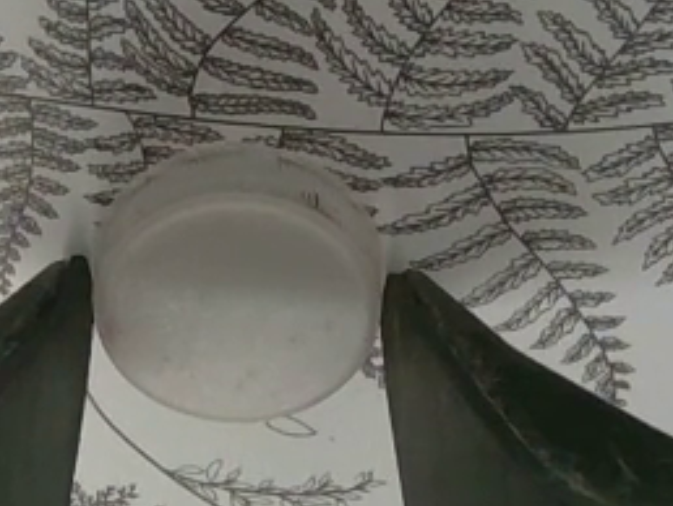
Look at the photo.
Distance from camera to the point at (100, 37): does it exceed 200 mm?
no
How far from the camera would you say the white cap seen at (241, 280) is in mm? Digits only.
137
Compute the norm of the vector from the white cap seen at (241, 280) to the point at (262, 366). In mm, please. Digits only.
14
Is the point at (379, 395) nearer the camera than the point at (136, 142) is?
no
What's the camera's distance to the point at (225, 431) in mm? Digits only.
167
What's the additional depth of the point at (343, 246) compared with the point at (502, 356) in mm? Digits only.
29
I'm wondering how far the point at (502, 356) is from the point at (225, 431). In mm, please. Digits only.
70
